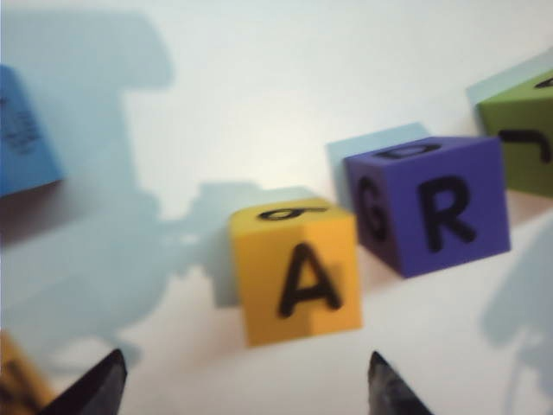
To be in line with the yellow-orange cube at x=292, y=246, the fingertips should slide 0.012 meters right.
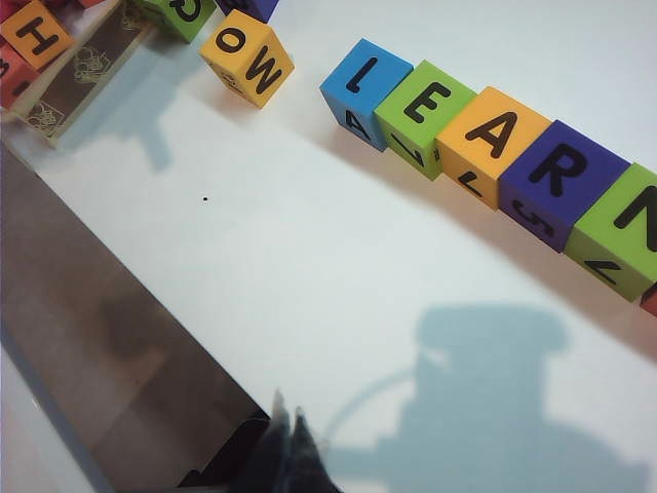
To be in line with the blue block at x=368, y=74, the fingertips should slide 0.027 meters right.
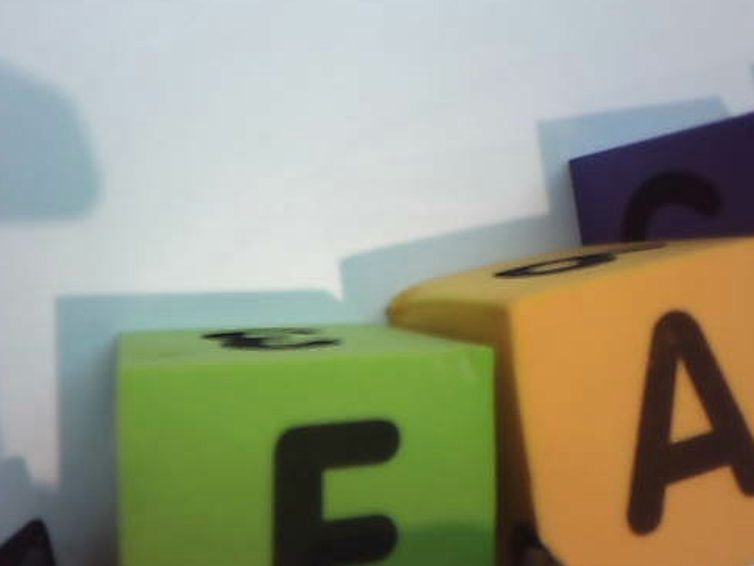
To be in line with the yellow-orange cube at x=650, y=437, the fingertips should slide 0.054 meters right.
